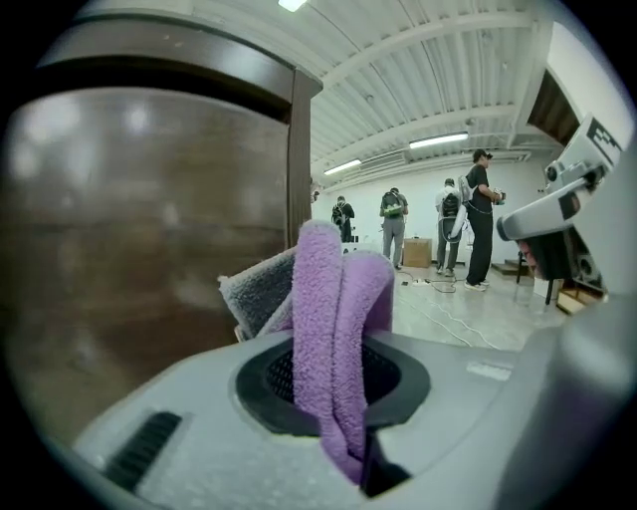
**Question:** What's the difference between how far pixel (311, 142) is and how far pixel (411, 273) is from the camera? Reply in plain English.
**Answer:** It's 1.8 ft farther away.

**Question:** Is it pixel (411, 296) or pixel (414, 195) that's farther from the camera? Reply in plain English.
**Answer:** Looks like pixel (414, 195).

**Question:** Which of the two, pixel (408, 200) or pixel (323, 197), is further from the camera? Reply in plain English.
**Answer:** Pixel (323, 197), by depth.

